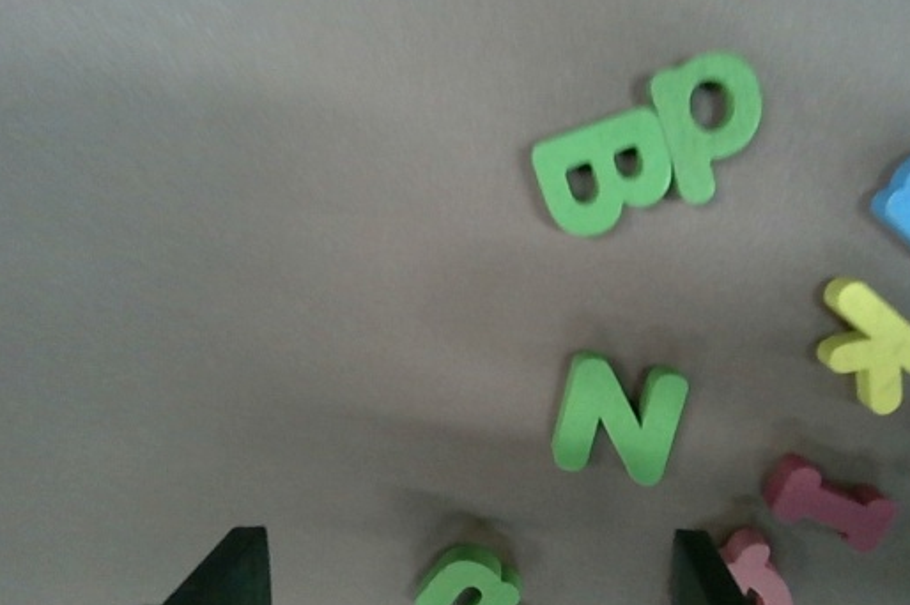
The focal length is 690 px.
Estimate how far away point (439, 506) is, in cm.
19.1
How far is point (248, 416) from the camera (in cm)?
18.5
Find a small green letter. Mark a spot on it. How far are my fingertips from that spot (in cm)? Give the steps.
Where the fingertips would meet: pixel (470, 569), depth ≈ 16.4 cm
Small green letter: pixel (597, 400), depth ≈ 17.5 cm
Forward = object depth − fingertip depth = 17.5 − 16.4 = 1.1 cm
Right of the fingertips ≈ 3.2 cm
Down from the fingertips ≈ -3.9 cm
Distance = √(forward² + right² + down²) = √(1.1² + 3.2² + (-3.9)²) = 5.2 cm
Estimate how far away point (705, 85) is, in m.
0.165
